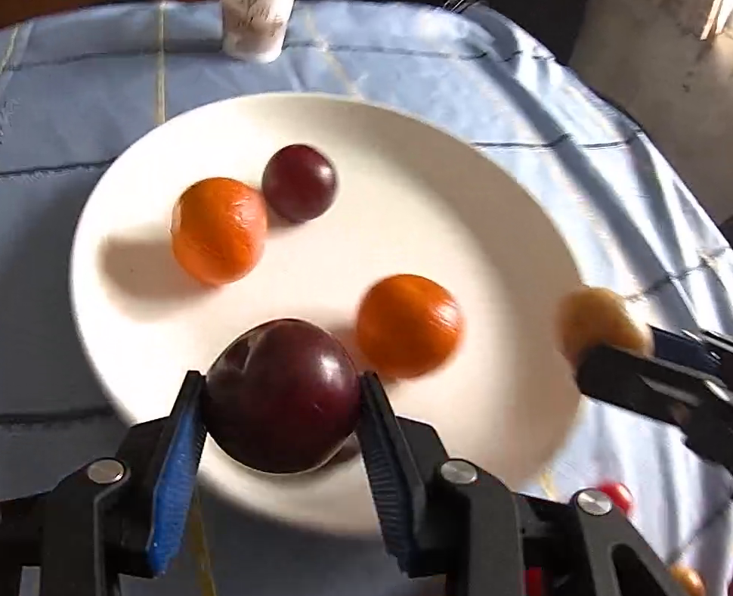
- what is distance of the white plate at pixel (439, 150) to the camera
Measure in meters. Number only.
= 0.291
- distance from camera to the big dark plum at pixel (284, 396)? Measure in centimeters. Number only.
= 9.9
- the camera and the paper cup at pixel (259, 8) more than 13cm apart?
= yes
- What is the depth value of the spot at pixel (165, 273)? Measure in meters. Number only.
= 0.202
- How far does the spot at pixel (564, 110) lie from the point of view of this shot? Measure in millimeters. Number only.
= 453
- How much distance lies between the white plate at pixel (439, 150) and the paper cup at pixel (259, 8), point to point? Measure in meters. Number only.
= 0.190
